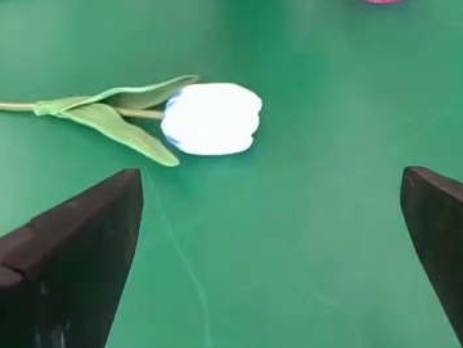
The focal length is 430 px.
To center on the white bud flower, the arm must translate left.
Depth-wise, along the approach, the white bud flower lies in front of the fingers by 0.101 m.
